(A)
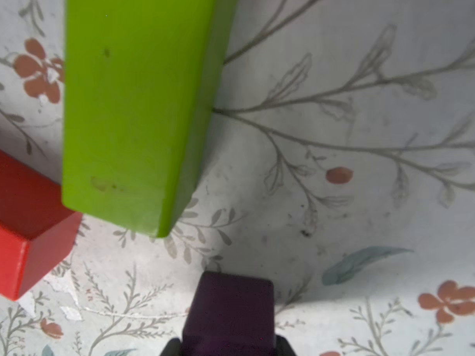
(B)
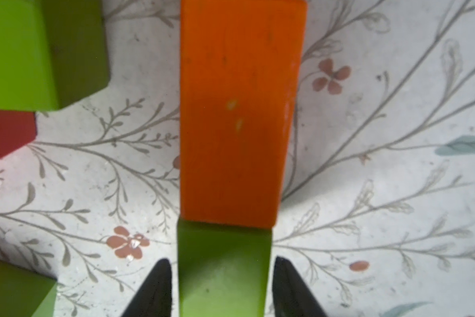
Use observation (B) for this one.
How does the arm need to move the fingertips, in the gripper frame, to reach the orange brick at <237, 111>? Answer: right by 0.2 cm, then up by 5.9 cm, then forward by 0.0 cm
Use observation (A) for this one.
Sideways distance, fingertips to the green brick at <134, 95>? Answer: left by 2.2 cm
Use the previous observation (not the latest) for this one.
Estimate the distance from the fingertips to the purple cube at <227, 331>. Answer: about 1.9 cm
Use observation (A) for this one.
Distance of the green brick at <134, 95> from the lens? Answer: about 5.8 cm
